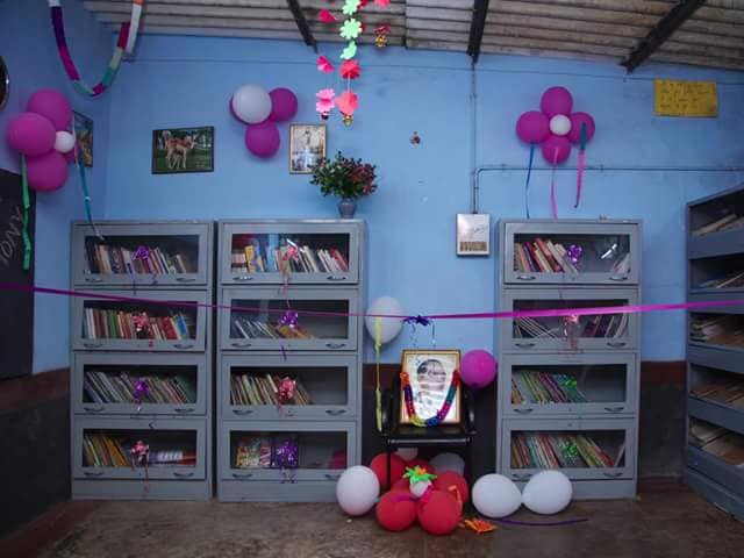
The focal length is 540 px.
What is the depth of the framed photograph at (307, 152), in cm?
379.7
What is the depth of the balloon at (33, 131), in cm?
289.8
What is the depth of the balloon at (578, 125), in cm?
372.3
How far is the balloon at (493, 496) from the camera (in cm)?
317.6
